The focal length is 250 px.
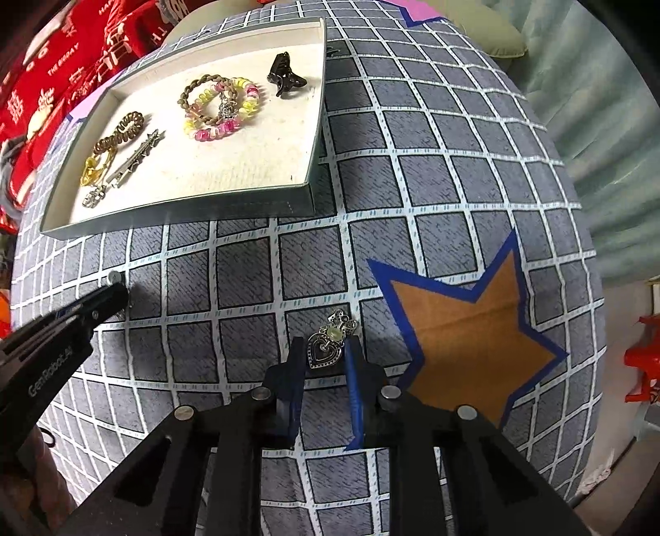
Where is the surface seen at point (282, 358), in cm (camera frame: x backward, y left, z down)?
(-10.8, 1.8, 3.4)

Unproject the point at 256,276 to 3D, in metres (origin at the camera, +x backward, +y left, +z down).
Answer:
(-0.115, 0.031, -0.003)

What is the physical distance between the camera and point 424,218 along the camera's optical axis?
0.373 feet

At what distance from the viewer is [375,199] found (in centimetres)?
11.7

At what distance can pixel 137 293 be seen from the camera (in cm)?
11.9

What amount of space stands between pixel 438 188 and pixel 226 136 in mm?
120

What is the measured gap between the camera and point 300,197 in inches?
4.12

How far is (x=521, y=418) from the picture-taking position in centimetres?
9.3

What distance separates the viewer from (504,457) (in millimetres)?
43

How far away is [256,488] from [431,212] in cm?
12.9

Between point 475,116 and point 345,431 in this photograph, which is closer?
point 345,431

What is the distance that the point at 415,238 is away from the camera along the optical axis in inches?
4.43

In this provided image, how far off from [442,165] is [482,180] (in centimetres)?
2.5

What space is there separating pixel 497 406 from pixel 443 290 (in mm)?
70

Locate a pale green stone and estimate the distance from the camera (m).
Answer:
(335, 334), 0.108 m

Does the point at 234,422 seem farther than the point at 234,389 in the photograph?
No

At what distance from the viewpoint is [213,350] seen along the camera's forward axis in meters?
0.111
